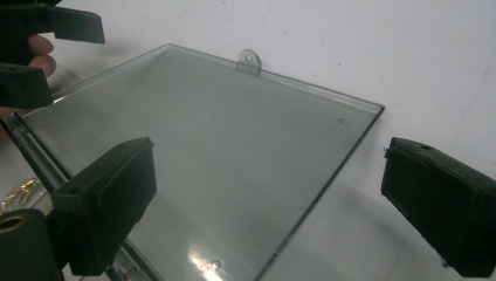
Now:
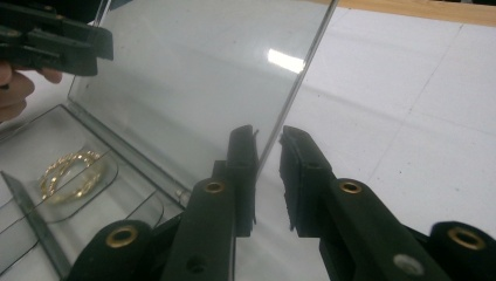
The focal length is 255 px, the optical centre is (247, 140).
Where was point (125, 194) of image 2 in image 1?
hidden
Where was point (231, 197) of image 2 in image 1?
on the gripper
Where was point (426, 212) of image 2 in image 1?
out of view
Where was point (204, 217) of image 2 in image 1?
on the gripper
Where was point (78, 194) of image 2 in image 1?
hidden
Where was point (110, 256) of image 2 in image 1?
on the gripper
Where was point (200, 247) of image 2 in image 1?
on the gripper
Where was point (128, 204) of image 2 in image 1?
hidden
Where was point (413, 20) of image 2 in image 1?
out of view
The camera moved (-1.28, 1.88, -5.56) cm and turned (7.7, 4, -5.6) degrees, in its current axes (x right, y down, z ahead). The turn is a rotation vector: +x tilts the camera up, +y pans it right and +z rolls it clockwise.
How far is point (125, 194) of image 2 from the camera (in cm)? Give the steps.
Match in image 1: hidden, so can't triangulate
Depth ≈ 18.3 cm
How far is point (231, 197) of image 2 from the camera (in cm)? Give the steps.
Match in image 1: it moves with the camera, so can't triangulate
Depth ≈ 6.5 cm
